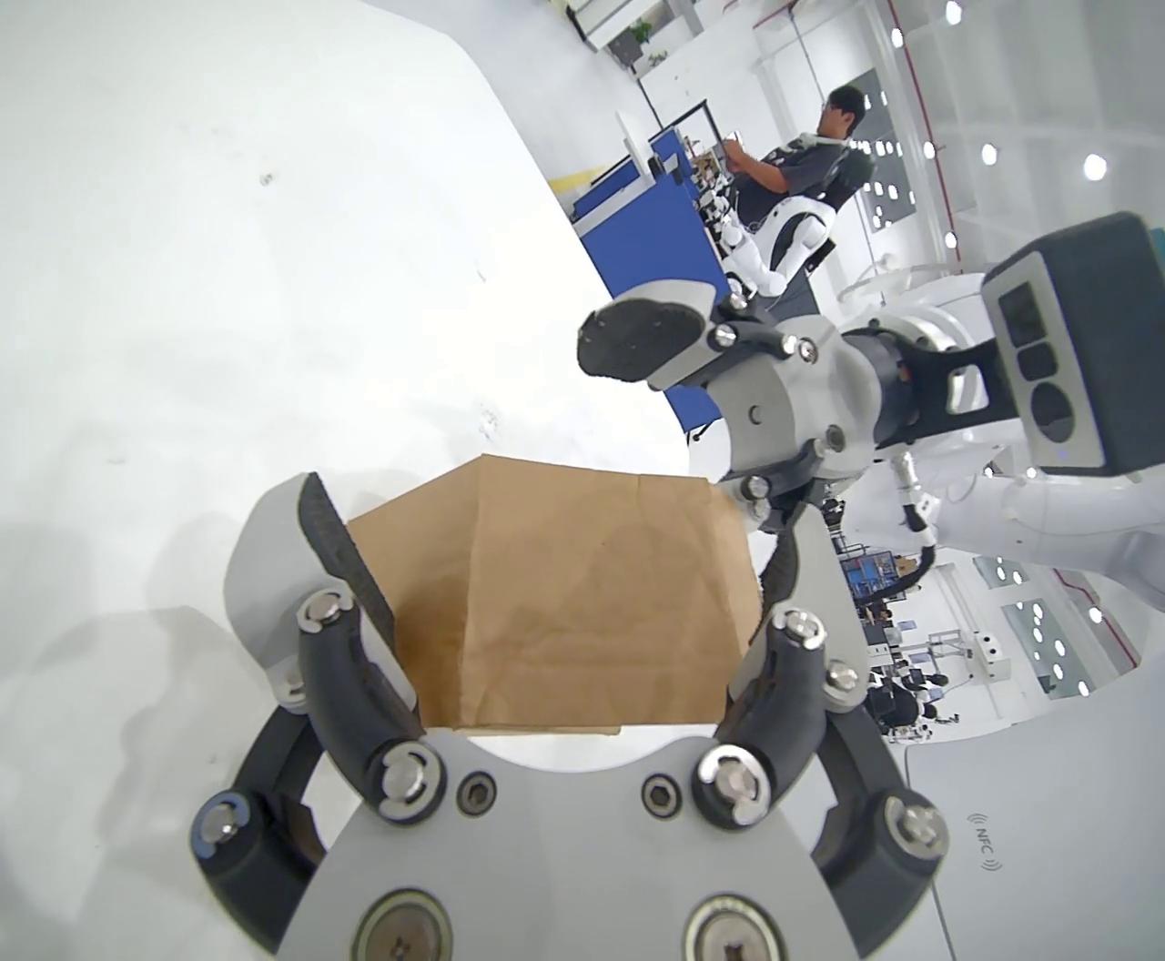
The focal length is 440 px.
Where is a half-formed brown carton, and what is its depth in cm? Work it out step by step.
Position in the image: (566, 591)
Endpoints: (551, 731), (555, 465)
Size in pixels = sqrt((555 - 551)^2 + (731 - 465)^2) = 266 px
Real size ≈ 7.9 cm
Distance from the camera = focal length * real size / size in pixels = 440 * 7.9 / 266 = 13.1 cm
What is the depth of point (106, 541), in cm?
11.6
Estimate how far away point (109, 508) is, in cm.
11.9
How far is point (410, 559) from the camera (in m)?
0.134
